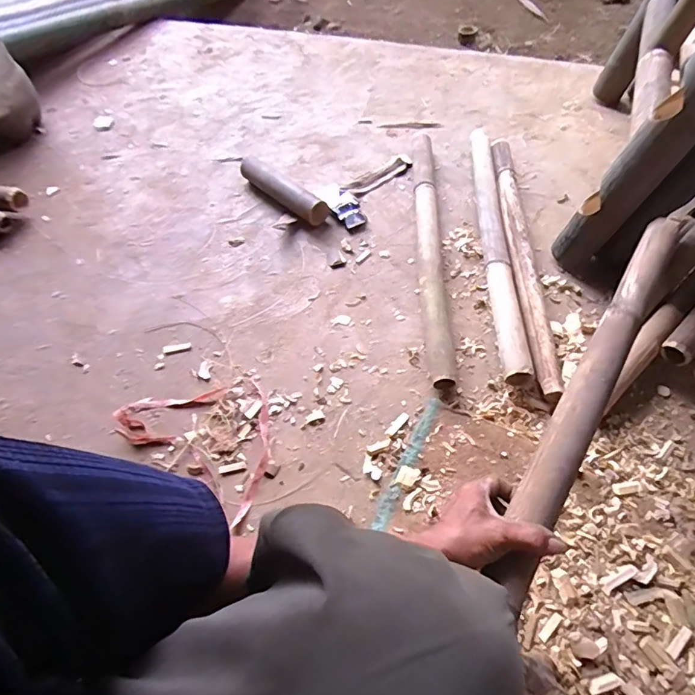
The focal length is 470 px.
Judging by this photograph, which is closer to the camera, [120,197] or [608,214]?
[608,214]

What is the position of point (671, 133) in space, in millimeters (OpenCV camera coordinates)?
(447, -295, 624)

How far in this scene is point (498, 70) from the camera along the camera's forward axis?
1296 millimetres

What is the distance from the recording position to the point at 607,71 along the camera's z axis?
3.633 ft

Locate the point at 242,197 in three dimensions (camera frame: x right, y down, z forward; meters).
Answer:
(-0.231, -0.333, 1.068)

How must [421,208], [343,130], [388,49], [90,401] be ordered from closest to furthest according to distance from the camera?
[90,401]
[421,208]
[343,130]
[388,49]

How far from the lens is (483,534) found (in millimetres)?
435

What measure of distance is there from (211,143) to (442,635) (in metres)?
1.232

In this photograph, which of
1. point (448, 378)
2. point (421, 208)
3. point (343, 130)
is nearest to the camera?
point (448, 378)

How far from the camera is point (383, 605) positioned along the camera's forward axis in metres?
0.164

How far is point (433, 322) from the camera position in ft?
2.595

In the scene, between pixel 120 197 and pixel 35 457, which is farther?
pixel 120 197

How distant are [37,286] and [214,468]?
53.5 centimetres

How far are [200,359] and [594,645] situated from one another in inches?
27.87

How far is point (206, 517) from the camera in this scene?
356 millimetres

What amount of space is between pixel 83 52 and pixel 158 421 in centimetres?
116.9

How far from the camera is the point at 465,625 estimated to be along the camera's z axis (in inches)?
6.47

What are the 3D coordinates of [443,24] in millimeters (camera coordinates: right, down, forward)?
(377, -1256, 1822)

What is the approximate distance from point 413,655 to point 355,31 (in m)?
2.199

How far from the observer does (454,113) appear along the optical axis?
46.59 inches

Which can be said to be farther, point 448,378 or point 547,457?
point 448,378

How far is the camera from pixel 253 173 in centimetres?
104.8

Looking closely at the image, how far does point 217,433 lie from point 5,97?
0.946 meters
